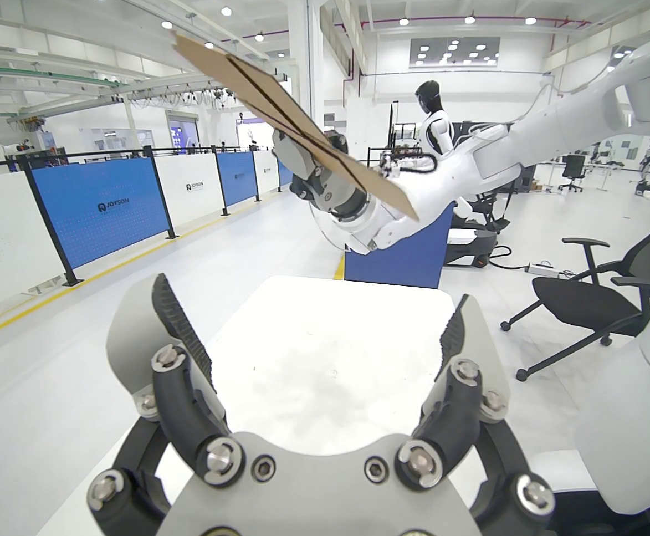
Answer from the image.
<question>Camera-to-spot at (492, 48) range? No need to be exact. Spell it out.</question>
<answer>Eighteen feet</answer>
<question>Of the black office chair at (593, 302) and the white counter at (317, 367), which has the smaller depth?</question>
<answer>The white counter</answer>
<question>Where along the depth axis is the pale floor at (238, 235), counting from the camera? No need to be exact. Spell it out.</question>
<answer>Twelve feet</answer>
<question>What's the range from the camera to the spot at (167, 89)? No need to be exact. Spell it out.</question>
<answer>Seventeen feet</answer>
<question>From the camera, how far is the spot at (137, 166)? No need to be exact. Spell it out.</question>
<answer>Ten feet</answer>
